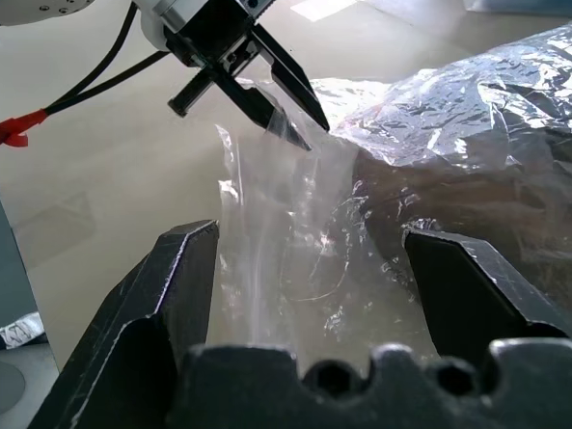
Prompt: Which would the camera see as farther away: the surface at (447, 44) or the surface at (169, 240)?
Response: the surface at (447, 44)

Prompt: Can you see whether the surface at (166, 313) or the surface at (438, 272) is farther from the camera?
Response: the surface at (438, 272)

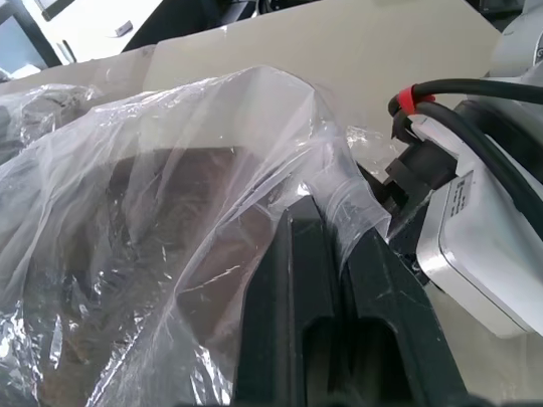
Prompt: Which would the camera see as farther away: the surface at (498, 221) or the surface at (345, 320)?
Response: the surface at (498, 221)

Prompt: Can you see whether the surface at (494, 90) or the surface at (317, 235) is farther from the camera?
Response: the surface at (494, 90)

